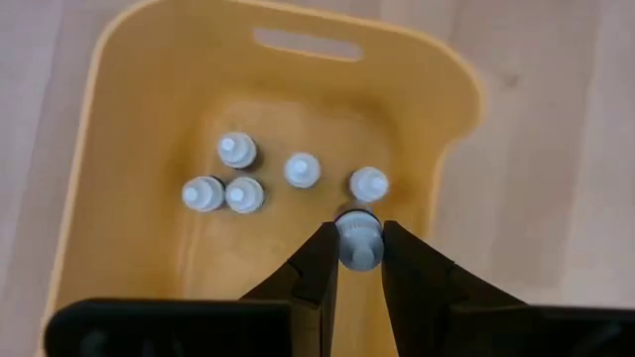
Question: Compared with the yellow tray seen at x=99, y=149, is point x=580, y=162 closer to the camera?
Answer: No

